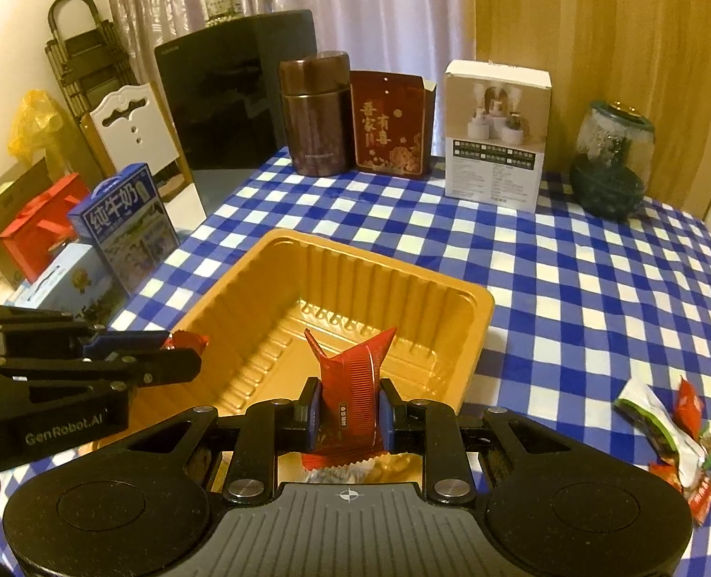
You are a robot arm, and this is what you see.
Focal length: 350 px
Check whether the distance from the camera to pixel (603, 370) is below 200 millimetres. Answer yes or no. No.
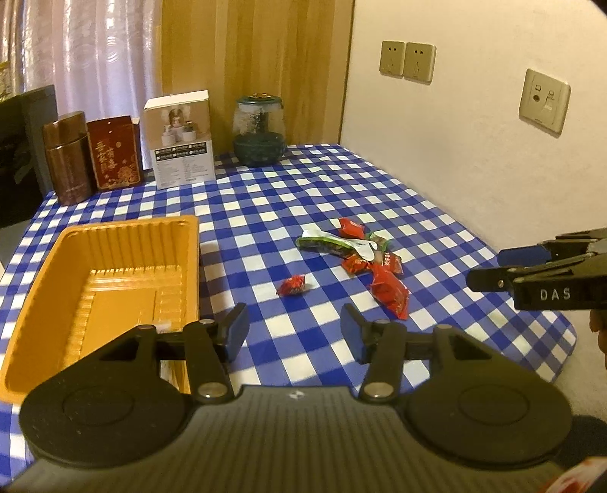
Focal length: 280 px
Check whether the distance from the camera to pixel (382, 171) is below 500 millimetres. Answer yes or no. No.
